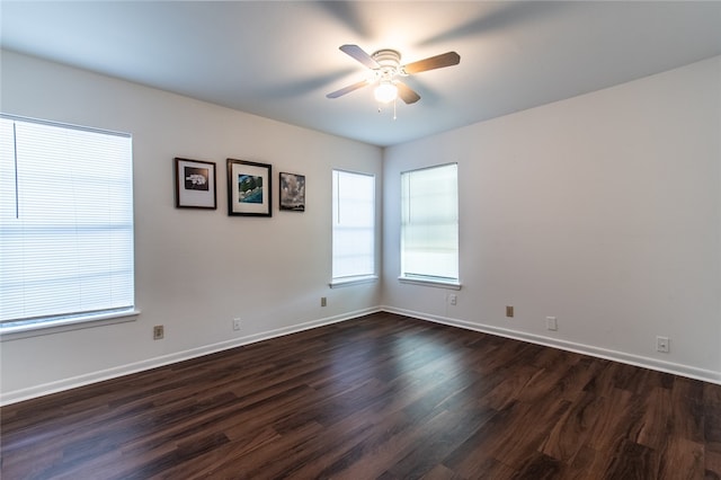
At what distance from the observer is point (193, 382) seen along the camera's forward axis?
2.71 m

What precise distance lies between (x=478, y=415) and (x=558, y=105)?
119 inches

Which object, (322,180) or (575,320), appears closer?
(575,320)

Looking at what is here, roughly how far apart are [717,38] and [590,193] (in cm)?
133

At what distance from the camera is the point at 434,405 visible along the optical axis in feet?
7.67

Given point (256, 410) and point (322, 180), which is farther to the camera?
point (322, 180)

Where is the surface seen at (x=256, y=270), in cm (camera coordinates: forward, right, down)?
(373, -117, 35)

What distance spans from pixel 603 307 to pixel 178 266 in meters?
4.05

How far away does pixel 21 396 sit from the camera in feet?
7.95

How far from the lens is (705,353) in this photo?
2.66m

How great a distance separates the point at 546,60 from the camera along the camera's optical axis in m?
2.53

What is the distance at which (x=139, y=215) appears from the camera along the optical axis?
2.94 meters

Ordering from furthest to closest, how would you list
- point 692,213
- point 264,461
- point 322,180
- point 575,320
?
point 322,180 > point 575,320 > point 692,213 > point 264,461

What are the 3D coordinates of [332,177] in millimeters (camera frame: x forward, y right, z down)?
(4496, -373, -845)

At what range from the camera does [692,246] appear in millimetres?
2697

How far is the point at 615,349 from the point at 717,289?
904mm

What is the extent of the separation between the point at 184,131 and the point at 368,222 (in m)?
2.67

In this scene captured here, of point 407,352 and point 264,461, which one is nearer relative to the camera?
point 264,461

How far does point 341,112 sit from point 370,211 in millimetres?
1756

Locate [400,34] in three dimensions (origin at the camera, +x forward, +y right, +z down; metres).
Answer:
(2.17, 0.26, -1.34)

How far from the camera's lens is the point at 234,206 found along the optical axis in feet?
11.6

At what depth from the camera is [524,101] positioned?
336cm

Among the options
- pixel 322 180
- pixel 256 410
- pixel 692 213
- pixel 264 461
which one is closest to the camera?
pixel 264 461
